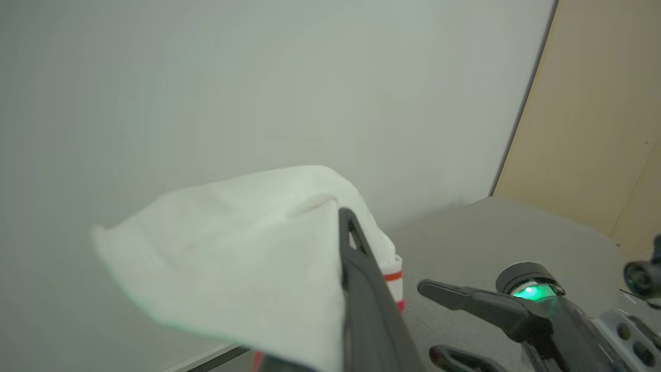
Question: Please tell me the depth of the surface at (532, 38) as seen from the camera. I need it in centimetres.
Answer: Approximately 119.8 centimetres.

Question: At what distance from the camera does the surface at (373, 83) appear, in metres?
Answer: The camera is 0.660 metres from the surface at (373, 83).

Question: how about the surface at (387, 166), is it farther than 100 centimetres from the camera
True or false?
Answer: False.

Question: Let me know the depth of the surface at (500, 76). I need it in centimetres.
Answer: I'd say 110.4 centimetres.

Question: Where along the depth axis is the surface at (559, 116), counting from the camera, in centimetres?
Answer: Estimated at 122.9 centimetres.

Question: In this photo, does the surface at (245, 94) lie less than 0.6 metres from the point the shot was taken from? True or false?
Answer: True.

